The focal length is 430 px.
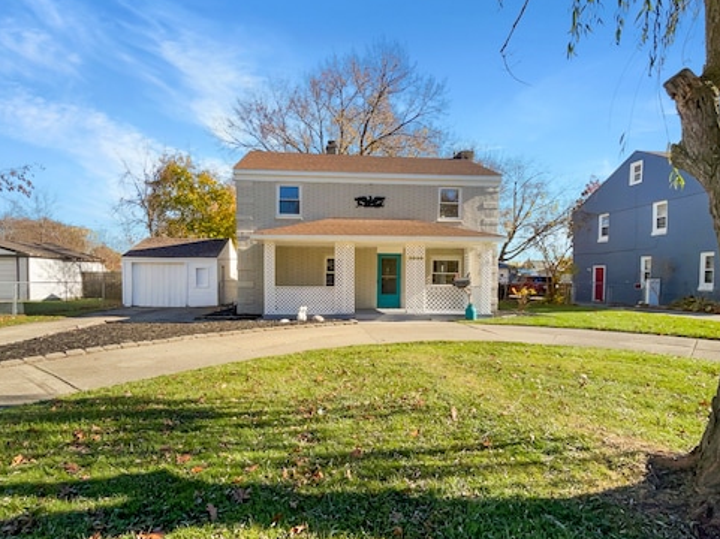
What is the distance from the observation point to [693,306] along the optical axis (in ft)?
57.7

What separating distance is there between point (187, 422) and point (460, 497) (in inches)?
108

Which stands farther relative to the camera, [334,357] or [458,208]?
[458,208]

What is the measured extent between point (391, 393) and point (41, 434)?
12.0ft

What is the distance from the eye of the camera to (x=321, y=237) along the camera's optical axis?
535 inches

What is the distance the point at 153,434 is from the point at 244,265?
11.7 metres

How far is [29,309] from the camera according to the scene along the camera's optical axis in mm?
16686

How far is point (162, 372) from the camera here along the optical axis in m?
6.33

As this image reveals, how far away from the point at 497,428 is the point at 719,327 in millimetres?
11105

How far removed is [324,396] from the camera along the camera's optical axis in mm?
5198

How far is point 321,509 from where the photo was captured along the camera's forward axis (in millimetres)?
2766

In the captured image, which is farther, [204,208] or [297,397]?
[204,208]

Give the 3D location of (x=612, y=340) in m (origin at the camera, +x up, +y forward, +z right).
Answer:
(-1.57, 9.56, 5.50)

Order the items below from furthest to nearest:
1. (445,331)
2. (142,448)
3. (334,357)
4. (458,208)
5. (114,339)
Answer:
1. (458,208)
2. (445,331)
3. (114,339)
4. (334,357)
5. (142,448)

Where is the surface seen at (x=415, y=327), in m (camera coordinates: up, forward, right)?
(-1.56, 11.60, 1.47)

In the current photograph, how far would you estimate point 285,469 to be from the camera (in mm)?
3292

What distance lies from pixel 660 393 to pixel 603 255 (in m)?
21.4

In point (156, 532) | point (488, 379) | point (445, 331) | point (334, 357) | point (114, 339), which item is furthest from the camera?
point (445, 331)

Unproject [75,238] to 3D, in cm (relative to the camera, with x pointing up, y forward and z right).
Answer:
(281, 3957, -2649)

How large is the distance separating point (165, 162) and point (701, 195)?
1123 inches

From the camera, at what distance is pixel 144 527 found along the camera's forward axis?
8.26 ft

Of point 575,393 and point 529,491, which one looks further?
point 575,393

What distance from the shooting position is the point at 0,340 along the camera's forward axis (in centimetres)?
901
